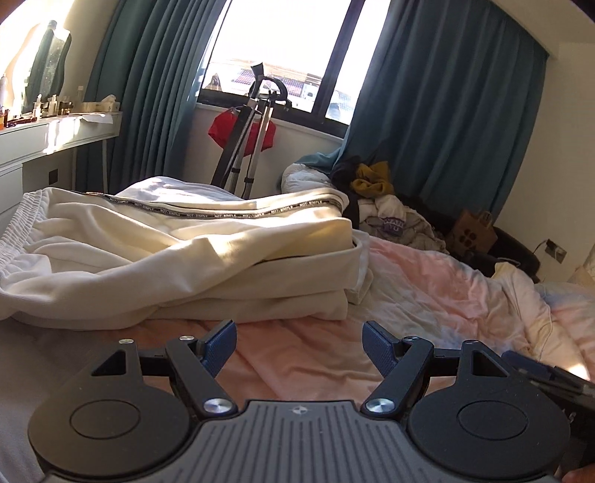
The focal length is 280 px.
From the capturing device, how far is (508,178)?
1617 millimetres

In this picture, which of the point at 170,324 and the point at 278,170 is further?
the point at 278,170

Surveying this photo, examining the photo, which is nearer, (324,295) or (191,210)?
(324,295)

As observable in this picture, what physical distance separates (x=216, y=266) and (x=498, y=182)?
2.174 metres

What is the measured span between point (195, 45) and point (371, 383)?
5.911 feet

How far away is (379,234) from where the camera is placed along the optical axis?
1264mm

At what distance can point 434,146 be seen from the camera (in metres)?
1.558

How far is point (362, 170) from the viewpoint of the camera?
1364 millimetres

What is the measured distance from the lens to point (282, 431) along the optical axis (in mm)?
53

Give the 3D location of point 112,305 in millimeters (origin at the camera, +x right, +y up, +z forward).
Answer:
(-215, -52, 261)

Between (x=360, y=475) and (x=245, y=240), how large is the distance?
1.173ft

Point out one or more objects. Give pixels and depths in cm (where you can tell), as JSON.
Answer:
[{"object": "pink bedsheet", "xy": [428, 282], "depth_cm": 65.9}, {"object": "red garment", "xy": [263, 137], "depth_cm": 130.7}, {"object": "dressing table", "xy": [45, 145]}]

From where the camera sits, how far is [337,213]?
482 millimetres

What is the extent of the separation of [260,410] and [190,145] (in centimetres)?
182.7

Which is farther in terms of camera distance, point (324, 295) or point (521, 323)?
point (521, 323)

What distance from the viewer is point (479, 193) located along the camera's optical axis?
1710mm

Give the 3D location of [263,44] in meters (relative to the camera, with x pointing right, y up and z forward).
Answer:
(-0.244, 1.403, 1.406)

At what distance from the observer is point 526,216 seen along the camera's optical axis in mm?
1473
